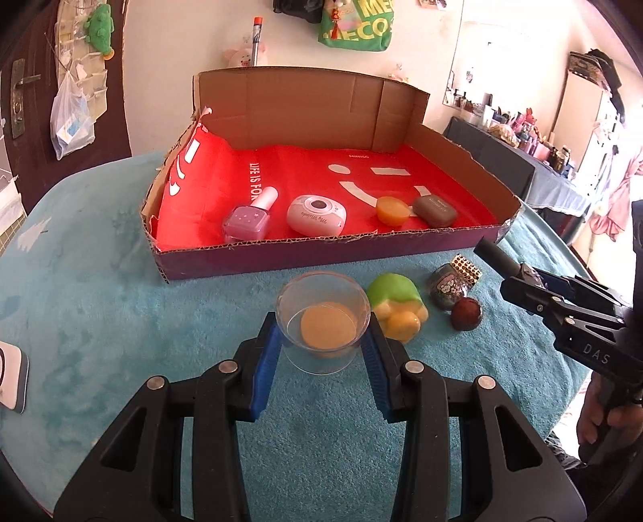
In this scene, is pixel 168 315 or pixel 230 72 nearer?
pixel 168 315

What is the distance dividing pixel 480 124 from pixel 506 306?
4.779 ft

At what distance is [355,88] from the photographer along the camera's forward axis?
1.054ft

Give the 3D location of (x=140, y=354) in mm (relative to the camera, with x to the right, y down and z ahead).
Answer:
(-117, 64, 122)

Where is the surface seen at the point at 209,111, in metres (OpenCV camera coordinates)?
(-0.147, -0.195, 0.268)

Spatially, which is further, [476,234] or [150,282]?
[476,234]

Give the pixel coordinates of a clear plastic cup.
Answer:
(321, 321)

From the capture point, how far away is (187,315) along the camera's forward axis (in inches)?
5.95

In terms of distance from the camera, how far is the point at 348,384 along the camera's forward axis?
0.437ft

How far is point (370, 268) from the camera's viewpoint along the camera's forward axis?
20.6 centimetres

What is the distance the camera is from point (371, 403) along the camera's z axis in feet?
0.41

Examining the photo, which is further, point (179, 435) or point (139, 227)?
point (139, 227)

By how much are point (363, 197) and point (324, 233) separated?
10.2 centimetres

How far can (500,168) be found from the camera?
90.2 centimetres

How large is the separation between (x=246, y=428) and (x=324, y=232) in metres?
0.16

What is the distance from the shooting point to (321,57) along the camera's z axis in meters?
0.89

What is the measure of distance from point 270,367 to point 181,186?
200 mm

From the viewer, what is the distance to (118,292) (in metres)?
0.15
